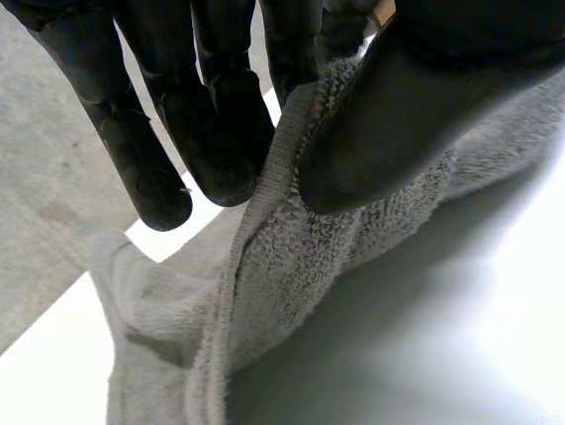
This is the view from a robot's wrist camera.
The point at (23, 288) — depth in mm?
I'd say 599 mm.
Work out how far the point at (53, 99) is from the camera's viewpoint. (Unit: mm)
About 653 mm.
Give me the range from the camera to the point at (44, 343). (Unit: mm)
The camera is 515 mm from the point at (44, 343).
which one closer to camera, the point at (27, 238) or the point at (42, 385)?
Going with the point at (42, 385).
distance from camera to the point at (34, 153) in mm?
The depth is 625 mm.
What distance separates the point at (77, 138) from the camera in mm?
The point at (77, 138) sits about 673 mm away.
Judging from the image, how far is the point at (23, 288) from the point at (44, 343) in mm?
Somewhere around 132 mm.
